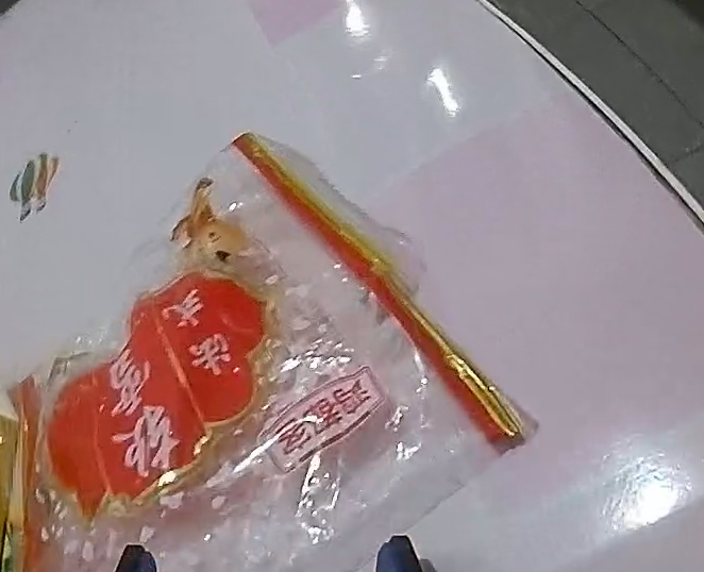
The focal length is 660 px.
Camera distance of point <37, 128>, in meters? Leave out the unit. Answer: 0.34
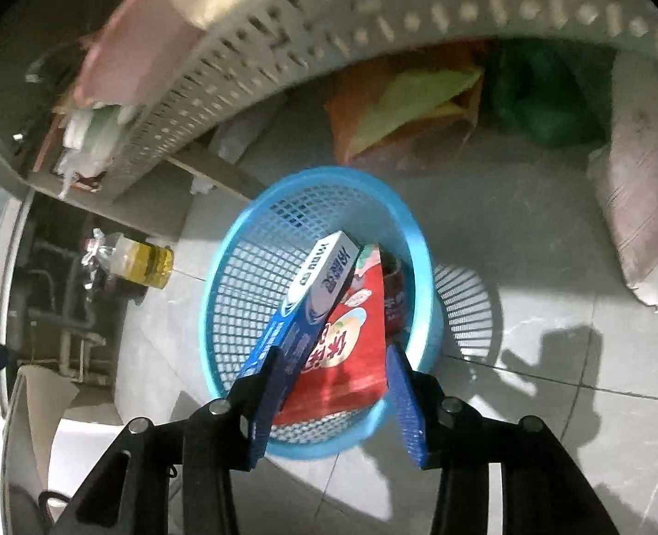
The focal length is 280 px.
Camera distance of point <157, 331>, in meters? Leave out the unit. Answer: 0.86
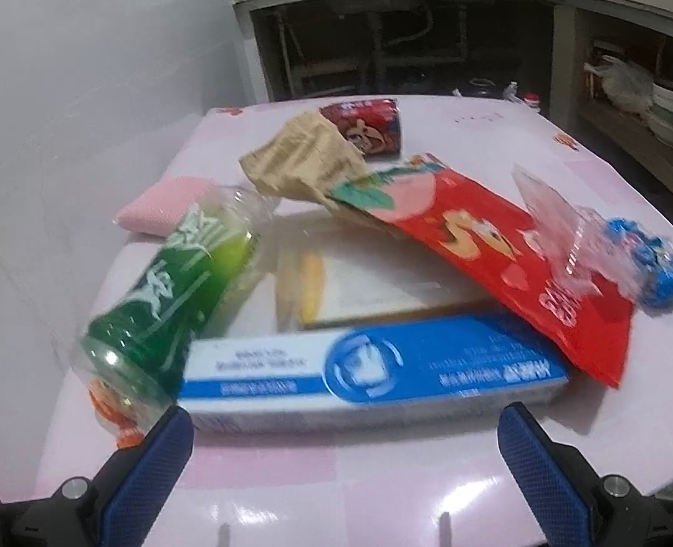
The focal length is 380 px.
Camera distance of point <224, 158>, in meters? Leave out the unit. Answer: 0.49
